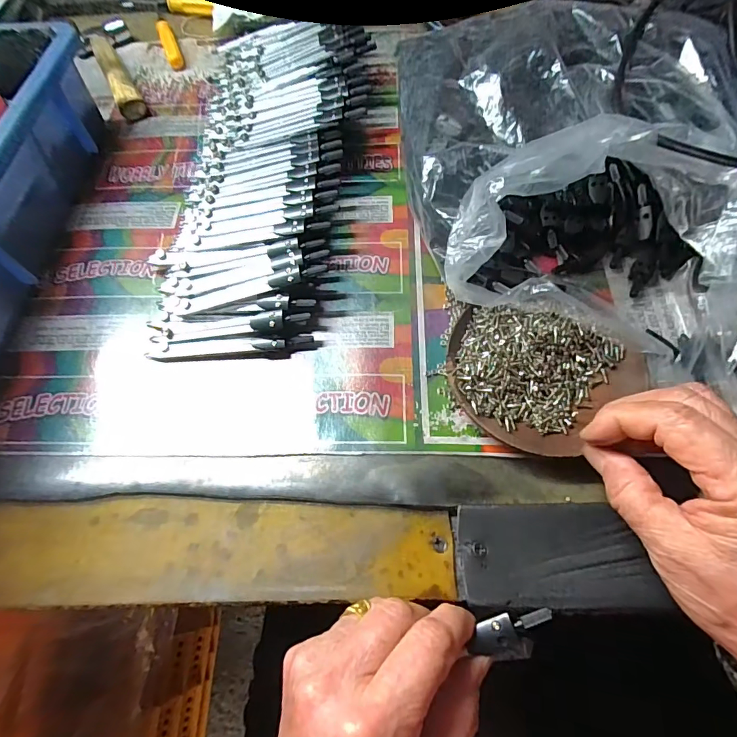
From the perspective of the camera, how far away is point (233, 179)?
347mm

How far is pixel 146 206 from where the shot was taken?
0.36 meters

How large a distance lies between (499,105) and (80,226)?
0.34 metres

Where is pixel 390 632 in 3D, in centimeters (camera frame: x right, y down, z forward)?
(0.9, 11.1, 18.0)

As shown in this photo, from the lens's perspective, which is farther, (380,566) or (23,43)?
(23,43)

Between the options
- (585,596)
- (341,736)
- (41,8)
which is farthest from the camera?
(41,8)

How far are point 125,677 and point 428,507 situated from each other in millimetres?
518

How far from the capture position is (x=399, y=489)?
24.6 centimetres

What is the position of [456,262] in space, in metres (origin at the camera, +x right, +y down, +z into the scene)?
(0.054, -0.065, 0.264)

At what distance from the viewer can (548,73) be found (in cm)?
31.6

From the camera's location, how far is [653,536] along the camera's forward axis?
18.8cm

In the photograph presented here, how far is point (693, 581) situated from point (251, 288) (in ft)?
0.92

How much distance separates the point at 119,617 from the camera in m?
0.52

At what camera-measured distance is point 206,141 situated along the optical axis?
381 millimetres

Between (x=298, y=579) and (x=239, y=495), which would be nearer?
(x=298, y=579)

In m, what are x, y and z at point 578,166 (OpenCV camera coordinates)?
(0.128, -0.123, 0.262)

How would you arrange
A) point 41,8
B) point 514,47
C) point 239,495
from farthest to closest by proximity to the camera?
point 41,8, point 514,47, point 239,495

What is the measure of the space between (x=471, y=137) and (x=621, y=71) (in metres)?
0.12

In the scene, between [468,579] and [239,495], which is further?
[239,495]

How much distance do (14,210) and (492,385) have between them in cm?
35.0

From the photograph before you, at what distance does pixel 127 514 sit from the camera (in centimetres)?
25.3

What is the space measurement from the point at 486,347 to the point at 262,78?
33.0 centimetres

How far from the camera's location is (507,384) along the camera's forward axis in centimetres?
25.8
